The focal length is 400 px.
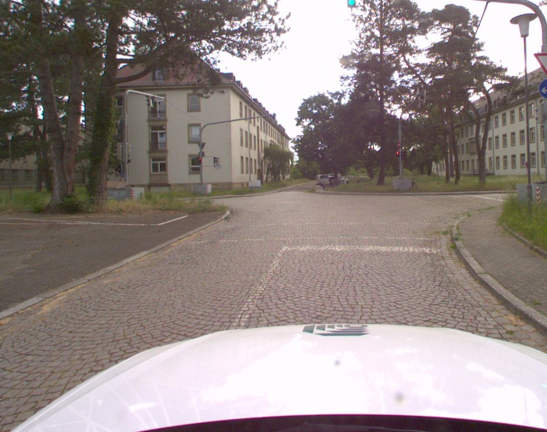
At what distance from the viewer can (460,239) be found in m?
8.31

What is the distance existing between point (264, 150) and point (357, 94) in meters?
29.2

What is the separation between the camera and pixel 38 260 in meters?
8.31

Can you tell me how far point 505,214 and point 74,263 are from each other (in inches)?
413

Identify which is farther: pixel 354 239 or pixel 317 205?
pixel 317 205

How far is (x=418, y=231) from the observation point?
10.4 metres

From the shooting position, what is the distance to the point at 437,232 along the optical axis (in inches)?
406

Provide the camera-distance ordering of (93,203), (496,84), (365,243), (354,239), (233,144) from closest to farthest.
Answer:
(365,243), (354,239), (93,203), (496,84), (233,144)

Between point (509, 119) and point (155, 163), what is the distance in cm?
5266

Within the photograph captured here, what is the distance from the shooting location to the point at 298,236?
999 centimetres

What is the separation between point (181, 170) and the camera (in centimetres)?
4649

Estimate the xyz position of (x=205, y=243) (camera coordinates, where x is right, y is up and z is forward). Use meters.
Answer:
(-1.53, -0.62, 9.79)

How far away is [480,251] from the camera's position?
697 cm

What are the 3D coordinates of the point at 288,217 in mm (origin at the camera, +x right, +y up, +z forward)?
(652, -40, 14543)

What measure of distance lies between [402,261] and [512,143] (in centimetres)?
6234

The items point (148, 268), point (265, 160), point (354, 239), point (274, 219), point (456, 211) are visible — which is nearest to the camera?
point (148, 268)

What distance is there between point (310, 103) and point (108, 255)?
48131 mm

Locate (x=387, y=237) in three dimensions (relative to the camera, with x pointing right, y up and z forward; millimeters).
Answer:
(2831, -510, 9486)

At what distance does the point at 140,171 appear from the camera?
47.1 m

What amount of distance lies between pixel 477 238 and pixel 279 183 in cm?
5145

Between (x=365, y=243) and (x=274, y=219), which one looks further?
(x=274, y=219)

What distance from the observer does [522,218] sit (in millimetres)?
8795

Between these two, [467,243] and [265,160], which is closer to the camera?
[467,243]
